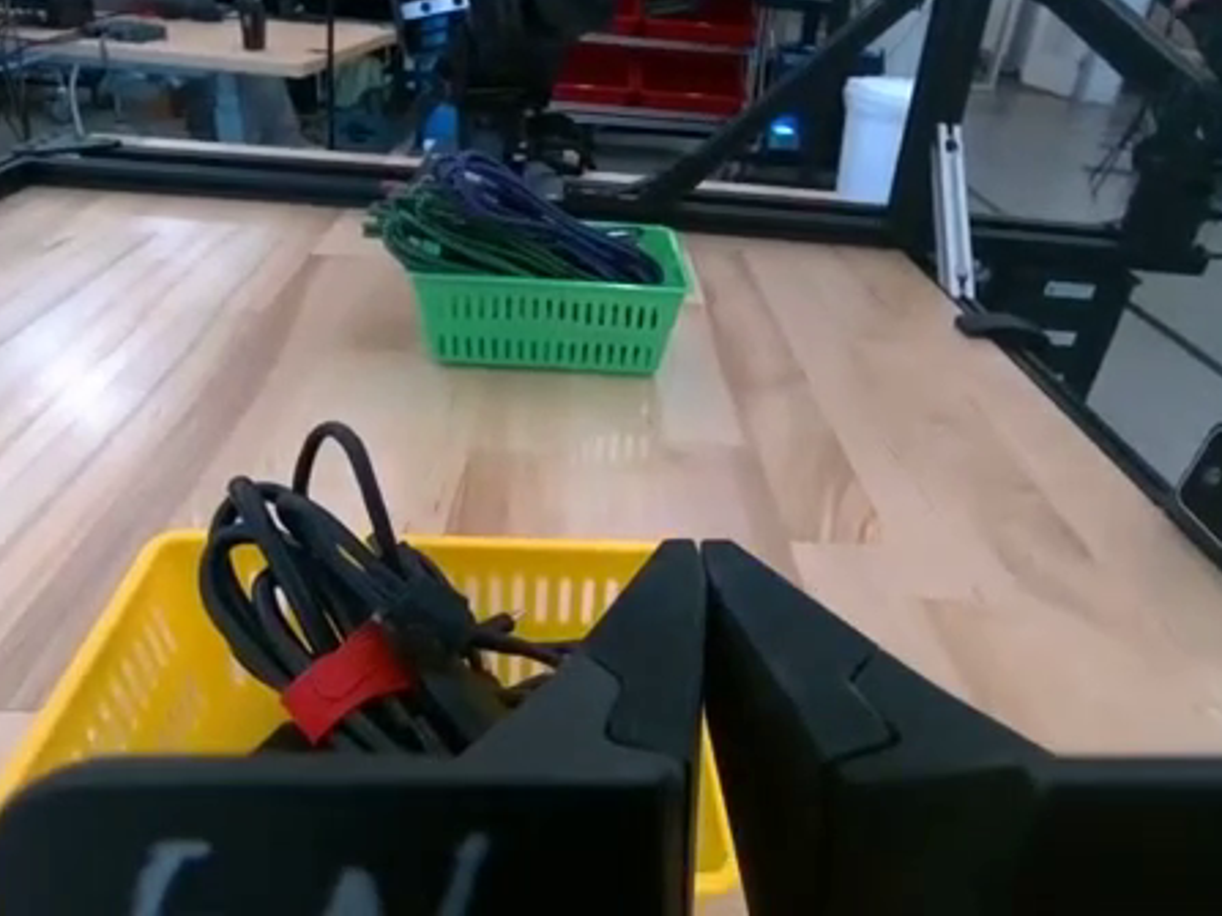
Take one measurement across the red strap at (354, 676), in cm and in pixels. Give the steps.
True size ≈ 2.6 cm
Edge pixels: (294, 715), (393, 652)
Apparent size = √((393 − 294)² + (715 − 652)²) = 117 px
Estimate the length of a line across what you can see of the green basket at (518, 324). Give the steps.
True size ≈ 14.3 cm
Edge pixels: (428, 346), (688, 290)
Apparent size = √((688 − 428)² + (346 − 290)²) = 266 px
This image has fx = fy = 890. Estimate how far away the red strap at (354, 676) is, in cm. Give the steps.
Depth = focal length × true size / apparent size = 890 × 2.6 / 117 = 19.8 cm
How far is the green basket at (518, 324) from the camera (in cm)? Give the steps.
Depth = focal length × true size / apparent size = 890 × 14.3 / 266 = 47.8 cm
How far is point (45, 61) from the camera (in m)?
1.721
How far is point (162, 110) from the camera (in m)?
2.222
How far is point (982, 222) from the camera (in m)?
0.791
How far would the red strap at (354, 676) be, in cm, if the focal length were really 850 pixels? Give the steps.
Depth = focal length × true size / apparent size = 850 × 2.6 / 117 = 18.9 cm
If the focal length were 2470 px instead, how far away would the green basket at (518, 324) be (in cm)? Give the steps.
Depth = focal length × true size / apparent size = 2470 × 14.3 / 266 = 132.8 cm
